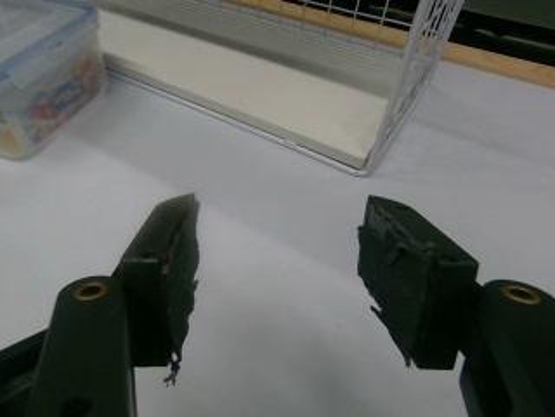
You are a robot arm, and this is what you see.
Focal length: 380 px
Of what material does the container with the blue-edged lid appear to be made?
It appears to be made of clear plastic.
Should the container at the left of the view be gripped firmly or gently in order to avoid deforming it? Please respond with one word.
Gently
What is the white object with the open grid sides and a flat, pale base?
A wire rack
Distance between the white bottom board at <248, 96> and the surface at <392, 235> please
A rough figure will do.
~238 mm
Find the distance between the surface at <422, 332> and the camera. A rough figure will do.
Approximately 80 mm.
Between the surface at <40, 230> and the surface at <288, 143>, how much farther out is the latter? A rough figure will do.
64 mm.
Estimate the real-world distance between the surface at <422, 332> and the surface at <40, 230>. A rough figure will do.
Roughly 222 mm.
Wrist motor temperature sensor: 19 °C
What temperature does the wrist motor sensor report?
19 °C
